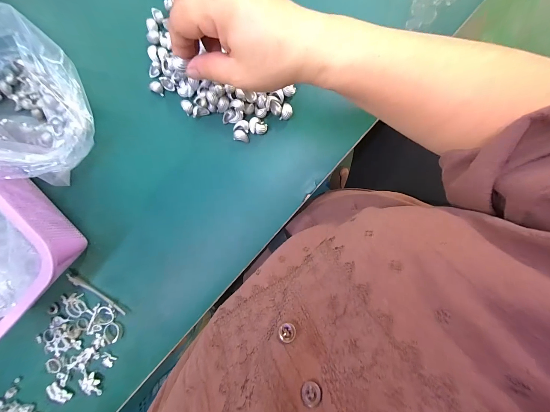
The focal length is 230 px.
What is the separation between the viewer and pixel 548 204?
127 mm

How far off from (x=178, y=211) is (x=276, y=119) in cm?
23.0

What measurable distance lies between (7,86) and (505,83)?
1.811ft

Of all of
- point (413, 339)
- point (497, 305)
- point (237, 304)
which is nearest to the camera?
point (497, 305)

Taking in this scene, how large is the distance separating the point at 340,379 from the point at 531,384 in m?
0.083

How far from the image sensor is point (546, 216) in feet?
0.421

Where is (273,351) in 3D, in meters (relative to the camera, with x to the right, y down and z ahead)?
(-0.001, 0.099, 0.157)

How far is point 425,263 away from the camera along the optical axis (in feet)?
0.455

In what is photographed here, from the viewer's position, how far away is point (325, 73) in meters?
0.167

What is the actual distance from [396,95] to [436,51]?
0.036 m

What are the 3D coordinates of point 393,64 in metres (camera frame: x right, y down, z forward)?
(0.082, -0.098, 0.160)

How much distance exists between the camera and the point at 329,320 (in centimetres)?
16.1

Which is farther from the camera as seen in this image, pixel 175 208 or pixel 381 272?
pixel 175 208

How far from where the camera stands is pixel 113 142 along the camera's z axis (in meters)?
0.311

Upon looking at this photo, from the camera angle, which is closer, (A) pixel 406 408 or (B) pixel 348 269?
(A) pixel 406 408

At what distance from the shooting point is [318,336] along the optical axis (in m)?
0.160

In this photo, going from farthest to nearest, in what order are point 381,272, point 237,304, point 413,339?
point 237,304
point 381,272
point 413,339

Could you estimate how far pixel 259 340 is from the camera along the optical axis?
0.181m

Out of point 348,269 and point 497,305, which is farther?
point 348,269

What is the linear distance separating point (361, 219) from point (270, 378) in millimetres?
135

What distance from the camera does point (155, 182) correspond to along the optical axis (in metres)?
0.353

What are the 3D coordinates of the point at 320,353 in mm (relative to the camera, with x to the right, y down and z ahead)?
(30, 99, 155)

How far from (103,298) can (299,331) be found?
318mm
